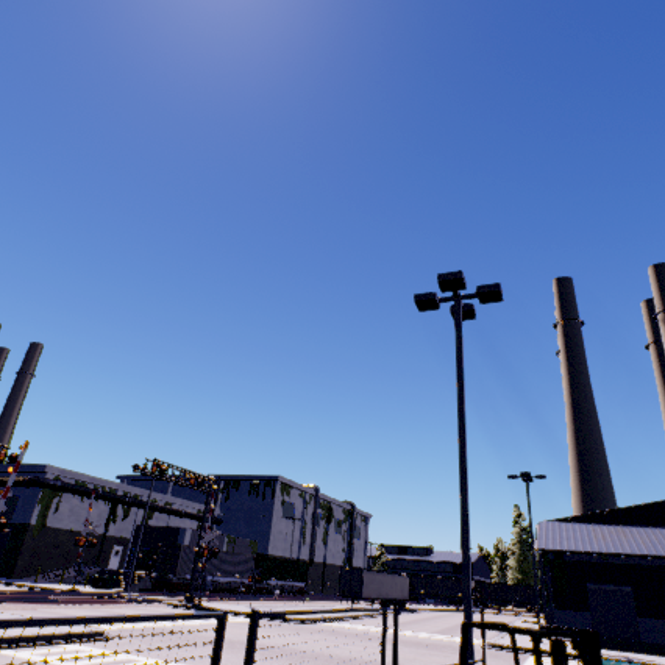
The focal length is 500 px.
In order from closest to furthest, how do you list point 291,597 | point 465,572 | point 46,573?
point 465,572 < point 46,573 < point 291,597

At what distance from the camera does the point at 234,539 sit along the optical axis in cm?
6725

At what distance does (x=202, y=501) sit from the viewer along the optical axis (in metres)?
78.9

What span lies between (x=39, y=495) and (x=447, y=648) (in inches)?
1734

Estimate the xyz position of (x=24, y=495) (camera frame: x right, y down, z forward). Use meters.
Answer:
(-32.28, 17.20, 52.74)

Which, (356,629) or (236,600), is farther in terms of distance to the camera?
(236,600)

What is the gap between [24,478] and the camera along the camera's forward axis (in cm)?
5128

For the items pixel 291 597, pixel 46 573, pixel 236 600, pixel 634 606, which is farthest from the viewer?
pixel 291 597

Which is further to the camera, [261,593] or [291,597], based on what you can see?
[291,597]

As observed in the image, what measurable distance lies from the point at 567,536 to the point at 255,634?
132 feet

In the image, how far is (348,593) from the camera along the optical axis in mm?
50815

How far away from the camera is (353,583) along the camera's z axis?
51088 mm

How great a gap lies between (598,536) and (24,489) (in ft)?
179

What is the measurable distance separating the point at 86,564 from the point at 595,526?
48637mm

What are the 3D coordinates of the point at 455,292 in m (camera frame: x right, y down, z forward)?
(3.46, -1.09, 14.03)

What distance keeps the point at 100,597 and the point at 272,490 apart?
38.6 m

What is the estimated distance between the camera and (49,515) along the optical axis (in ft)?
172

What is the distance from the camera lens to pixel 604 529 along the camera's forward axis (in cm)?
3752

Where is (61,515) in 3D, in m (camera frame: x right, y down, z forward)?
(-28.91, 19.71, 53.74)

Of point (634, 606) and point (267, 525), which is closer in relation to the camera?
point (634, 606)

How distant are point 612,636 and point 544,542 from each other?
27.7 ft

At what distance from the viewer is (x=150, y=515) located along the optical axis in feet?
212

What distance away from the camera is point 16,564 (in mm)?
48425
